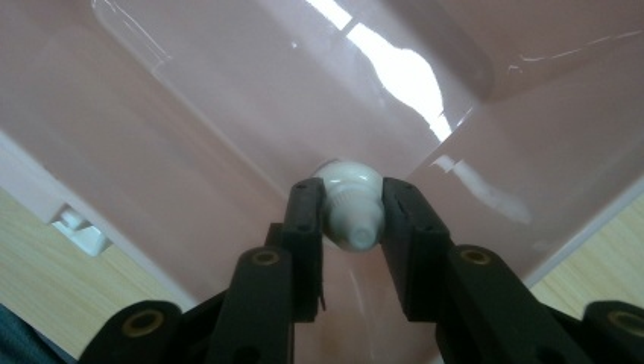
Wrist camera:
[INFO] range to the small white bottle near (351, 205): 4 inches.
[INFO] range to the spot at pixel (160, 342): 2 inches.
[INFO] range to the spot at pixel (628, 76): 4 inches.
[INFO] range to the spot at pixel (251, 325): 2 inches.
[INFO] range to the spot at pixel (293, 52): 7 inches.
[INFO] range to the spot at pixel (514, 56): 7 inches.
